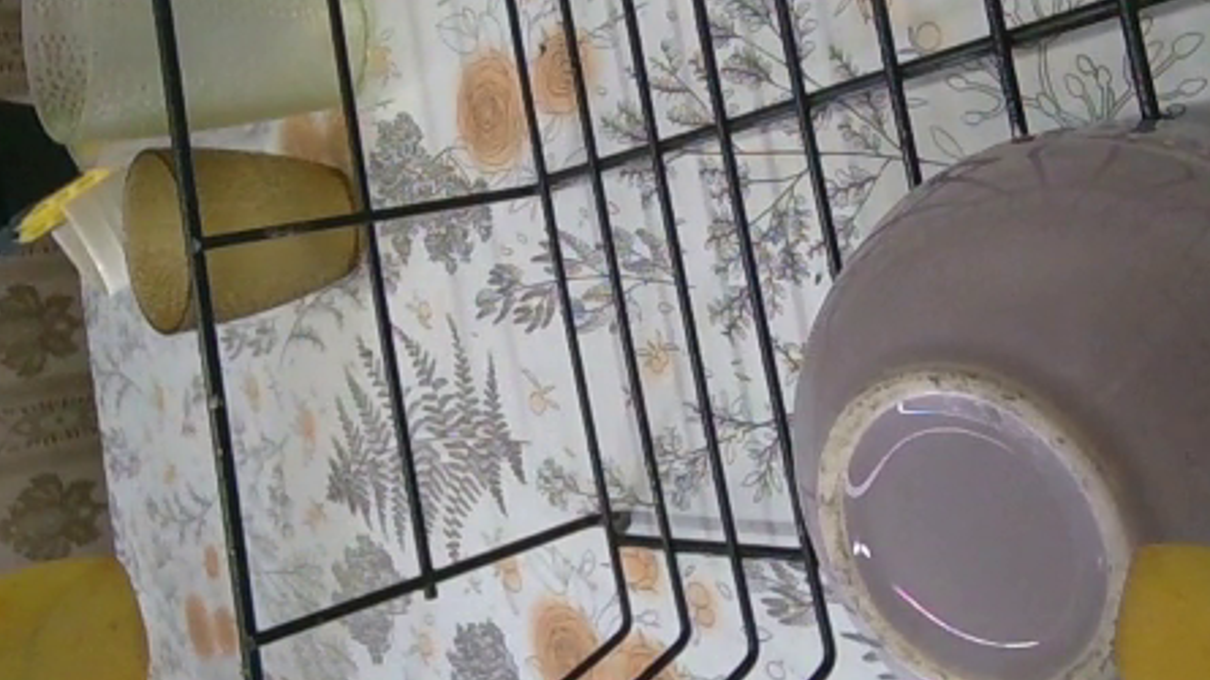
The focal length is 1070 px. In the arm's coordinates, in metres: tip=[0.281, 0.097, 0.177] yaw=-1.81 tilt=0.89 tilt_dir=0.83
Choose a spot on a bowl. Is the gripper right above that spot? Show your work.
Bowl: pixel (1113, 341)
Spot straight below the gripper: (1030, 432)
Gap right in the picture ~ 0.006 m
Gap up in the picture ~ 0.012 m
Picture right, in the arm's axes = (cos(yaw), sin(yaw)) = (cos(-1.81), sin(-1.81)) = (-0.237, -0.972)
Picture up, in the arm's axes = (-sin(yaw), cos(yaw)) = (0.972, -0.237)
Move = gap right * picture right + gap up * picture up = 0.006 * (-0.237, -0.972) + 0.012 * (0.972, -0.237) = (0.010, -0.009) m
Goal = tip + move = (0.281, 0.097) + (0.010, -0.009) = (0.291, 0.088) m
Distance to move = sqrt(0.010**2 + (-0.009)**2) = 0.013 m
Lined up (within 0.02 m)? 0.013 < 0.02, so yes
